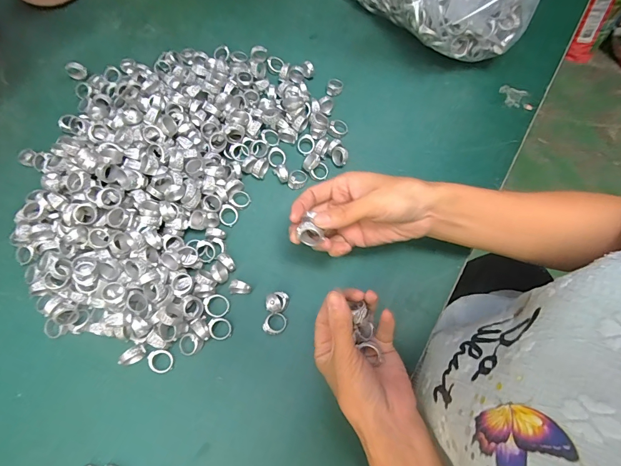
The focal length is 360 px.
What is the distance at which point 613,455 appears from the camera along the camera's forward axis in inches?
6.48

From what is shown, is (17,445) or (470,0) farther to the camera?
(470,0)

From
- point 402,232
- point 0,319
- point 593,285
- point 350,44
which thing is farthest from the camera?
point 350,44

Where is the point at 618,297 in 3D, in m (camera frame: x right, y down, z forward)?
(0.170, 0.036, 0.201)

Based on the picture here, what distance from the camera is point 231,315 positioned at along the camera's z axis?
36.5 cm

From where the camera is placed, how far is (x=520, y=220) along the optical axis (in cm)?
33.1

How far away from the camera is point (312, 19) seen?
523 mm

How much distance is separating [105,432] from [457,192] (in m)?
0.385

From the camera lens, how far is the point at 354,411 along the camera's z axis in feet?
0.909

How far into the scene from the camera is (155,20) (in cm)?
52.3

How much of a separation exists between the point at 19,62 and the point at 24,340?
382 mm

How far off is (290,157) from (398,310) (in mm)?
220

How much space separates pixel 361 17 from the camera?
20.40 inches

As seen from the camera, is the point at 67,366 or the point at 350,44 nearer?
the point at 67,366

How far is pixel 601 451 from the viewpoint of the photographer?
168 millimetres

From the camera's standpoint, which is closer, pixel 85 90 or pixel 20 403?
pixel 20 403

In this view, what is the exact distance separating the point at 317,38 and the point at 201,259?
348 millimetres

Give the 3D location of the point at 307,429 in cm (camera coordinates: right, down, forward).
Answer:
(-0.3, 18.0, 33.3)

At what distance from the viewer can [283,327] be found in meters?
0.363

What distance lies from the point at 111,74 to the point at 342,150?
0.318 m

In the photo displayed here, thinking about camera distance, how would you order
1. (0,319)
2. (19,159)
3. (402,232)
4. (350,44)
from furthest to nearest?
(350,44) > (19,159) > (0,319) > (402,232)

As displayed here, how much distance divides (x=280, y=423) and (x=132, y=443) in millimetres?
135

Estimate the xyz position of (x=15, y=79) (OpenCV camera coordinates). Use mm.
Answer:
(-394, -206, 486)
